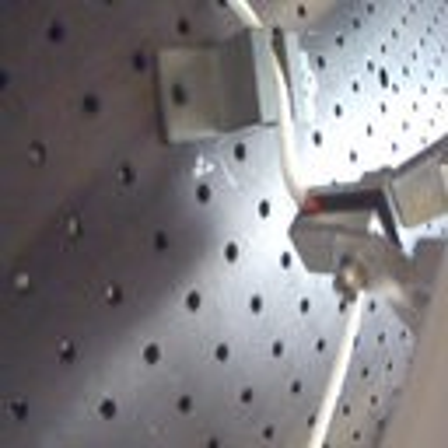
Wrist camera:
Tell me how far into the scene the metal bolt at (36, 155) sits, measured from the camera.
around 0.137 m
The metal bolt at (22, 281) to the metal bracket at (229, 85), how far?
around 0.105 m
